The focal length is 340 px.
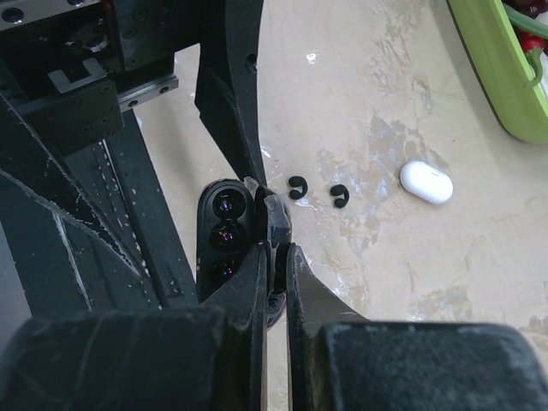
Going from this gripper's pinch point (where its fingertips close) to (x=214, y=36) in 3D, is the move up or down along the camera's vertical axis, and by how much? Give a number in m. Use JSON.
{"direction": "up", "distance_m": 0.095}

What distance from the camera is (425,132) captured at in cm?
42.3

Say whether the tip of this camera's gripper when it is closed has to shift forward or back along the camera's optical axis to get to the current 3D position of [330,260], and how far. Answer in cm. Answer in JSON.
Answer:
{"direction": "forward", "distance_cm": 23.4}

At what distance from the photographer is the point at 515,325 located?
1.374 feet

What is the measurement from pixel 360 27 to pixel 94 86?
1.227 feet

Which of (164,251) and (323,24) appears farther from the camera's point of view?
(323,24)

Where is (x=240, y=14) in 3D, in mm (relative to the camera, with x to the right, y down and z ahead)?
(-17, -82, 140)

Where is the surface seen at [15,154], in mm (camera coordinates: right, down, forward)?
(-94, -20, 118)

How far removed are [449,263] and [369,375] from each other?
432 mm

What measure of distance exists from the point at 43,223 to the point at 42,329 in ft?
1.180

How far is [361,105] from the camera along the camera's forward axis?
16.16 inches

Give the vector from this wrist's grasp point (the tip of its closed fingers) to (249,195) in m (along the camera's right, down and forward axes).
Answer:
(-0.013, -0.025, 0.002)

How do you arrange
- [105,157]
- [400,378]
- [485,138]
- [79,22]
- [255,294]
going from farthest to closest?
[485,138] > [105,157] > [79,22] > [255,294] > [400,378]

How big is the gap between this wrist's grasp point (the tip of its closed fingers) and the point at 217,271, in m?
0.028

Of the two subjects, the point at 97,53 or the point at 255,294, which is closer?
the point at 255,294

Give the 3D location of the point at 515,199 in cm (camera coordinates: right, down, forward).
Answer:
(30.8, -1.4, 43.8)

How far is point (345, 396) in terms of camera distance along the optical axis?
0.097 ft

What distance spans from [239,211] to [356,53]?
0.350 metres

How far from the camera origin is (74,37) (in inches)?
5.20

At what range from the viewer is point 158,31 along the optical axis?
0.463ft

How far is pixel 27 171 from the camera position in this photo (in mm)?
124

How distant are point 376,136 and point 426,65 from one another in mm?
125

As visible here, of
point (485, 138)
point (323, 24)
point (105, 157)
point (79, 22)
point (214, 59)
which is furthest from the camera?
point (485, 138)

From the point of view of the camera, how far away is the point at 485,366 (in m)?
0.030

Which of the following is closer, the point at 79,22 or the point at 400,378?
the point at 400,378

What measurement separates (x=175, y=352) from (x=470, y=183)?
47.3 cm

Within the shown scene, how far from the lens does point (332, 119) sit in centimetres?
40.2
